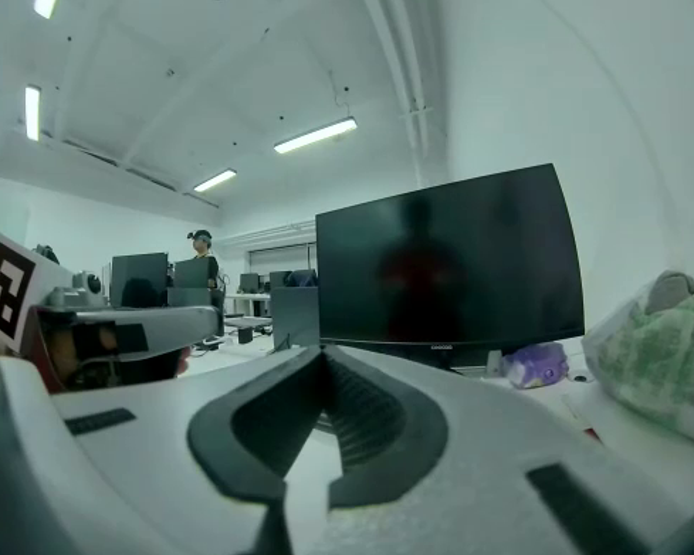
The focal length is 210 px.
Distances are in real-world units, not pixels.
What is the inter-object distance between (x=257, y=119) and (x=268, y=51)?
3.998ft

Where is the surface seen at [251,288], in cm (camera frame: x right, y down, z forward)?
(-219.7, 31.1, 470.0)

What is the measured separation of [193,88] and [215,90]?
29.9cm

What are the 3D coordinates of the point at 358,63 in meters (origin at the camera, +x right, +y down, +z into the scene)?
(0.212, -2.520, 1.785)

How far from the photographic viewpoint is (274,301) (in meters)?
0.752

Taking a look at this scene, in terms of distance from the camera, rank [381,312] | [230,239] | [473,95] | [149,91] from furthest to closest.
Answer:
[230,239]
[149,91]
[473,95]
[381,312]

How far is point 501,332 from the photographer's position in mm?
409

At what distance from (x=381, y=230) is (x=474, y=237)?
0.705 feet

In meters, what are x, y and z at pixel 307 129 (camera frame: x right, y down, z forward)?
(-0.623, -2.428, 2.953)

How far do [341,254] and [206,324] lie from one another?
442mm

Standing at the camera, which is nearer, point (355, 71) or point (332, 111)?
point (355, 71)

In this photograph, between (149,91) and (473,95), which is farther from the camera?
(149,91)

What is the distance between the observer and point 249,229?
15.411ft

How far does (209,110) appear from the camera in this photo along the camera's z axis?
6.960ft

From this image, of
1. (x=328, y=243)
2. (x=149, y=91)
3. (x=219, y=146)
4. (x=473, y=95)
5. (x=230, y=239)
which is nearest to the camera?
(x=328, y=243)

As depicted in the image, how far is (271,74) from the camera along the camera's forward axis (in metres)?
1.794

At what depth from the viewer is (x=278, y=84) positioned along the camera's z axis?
6.467 ft

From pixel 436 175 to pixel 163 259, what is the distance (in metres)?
3.730

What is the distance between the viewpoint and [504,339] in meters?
0.406

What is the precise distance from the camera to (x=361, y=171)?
12.082 feet

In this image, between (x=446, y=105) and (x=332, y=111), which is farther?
(x=332, y=111)

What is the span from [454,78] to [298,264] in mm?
4295

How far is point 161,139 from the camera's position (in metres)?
2.402
